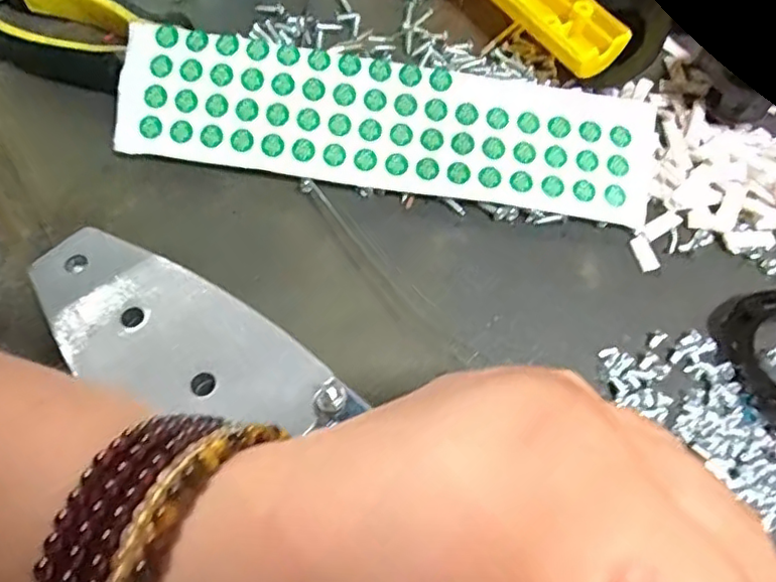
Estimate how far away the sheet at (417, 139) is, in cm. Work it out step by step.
Edge pixels: (120, 85), (653, 166)
Actual size ≈ 22.7 cm
Size in pixels = sqrt((653 - 120)^2 + (166 - 85)^2) = 539 px
Focal length ≈ 620 px
Distance from the camera = focal length * actual size / size in pixels = 620 * 22.7 / 539 = 26.1 cm
